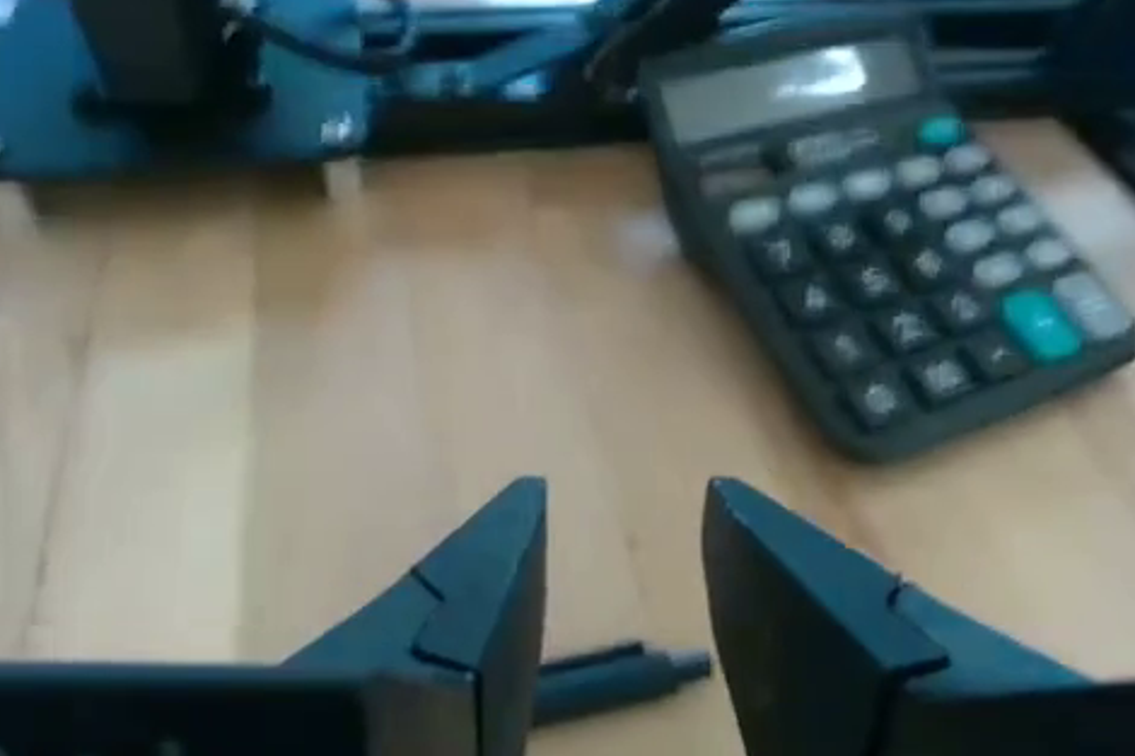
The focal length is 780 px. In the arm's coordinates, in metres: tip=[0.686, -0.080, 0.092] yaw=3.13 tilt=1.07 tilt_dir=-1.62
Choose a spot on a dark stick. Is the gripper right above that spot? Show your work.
Dark stick: at (607, 670)
Where the gripper would land: (566, 697)
Error right in the picture ≈ 0.009 m
Error up in the picture ≈ 0.006 m
Picture right, in the arm's axes = (cos(yaw), sin(yaw)) = (cos(3.13), sin(3.13)) = (-1.000, 0.012)
Picture up, in the arm's axes = (-sin(yaw), cos(yaw)) = (-0.012, -1.000)
Move = error right · picture right + error up · picture up = 0.009 · (-1.000, 0.012) + 0.006 · (-0.012, -1.000) = (-0.009, -0.006) m
New position = tip + move = (0.686, -0.080) + (-0.009, -0.006) = (0.677, -0.086) m
Distance to move = √((-0.009)² + (-0.006)²) = 0.011 m
Lined up (within 0.02 m)? 0.011 < 0.02, so yes
